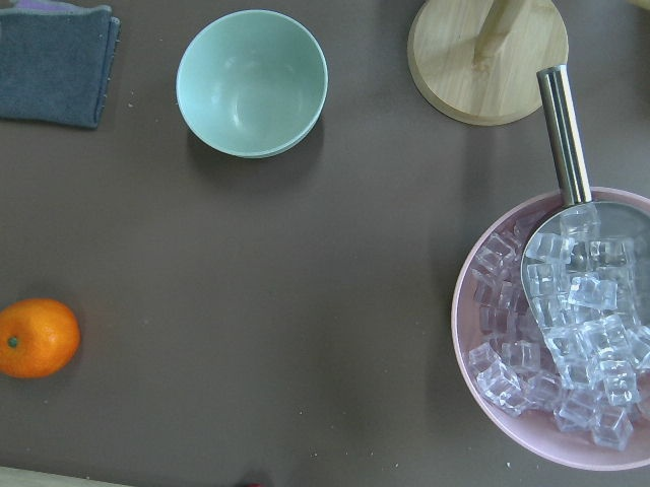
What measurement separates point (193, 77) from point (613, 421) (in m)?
0.441

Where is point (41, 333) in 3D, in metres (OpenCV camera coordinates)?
(-0.248, 0.080, 0.408)

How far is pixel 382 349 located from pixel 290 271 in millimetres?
112

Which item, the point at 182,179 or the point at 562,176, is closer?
the point at 562,176

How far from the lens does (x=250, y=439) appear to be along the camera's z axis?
0.433 metres

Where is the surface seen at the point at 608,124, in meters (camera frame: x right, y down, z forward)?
(0.266, -0.111, 0.441)

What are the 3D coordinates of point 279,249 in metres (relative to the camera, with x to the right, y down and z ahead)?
(-0.045, 0.007, 0.451)

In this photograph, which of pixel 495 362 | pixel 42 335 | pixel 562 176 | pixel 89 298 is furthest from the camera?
pixel 89 298

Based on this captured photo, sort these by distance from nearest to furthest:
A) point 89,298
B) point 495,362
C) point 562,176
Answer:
point 562,176
point 495,362
point 89,298

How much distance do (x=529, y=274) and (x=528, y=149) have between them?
155mm

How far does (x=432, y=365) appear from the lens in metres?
0.428

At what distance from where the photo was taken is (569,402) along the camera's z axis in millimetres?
347

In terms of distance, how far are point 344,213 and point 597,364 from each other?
0.787 ft

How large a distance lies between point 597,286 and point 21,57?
0.575 meters

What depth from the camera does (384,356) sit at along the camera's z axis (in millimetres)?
432

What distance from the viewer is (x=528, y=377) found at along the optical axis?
1.209ft

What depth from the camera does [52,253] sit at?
467 millimetres

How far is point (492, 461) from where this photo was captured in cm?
41.5

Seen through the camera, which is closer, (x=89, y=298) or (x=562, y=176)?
(x=562, y=176)

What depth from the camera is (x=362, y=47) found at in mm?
467

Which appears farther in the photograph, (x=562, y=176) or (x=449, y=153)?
(x=449, y=153)

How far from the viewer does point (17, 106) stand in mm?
474

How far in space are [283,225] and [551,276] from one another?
0.777 feet
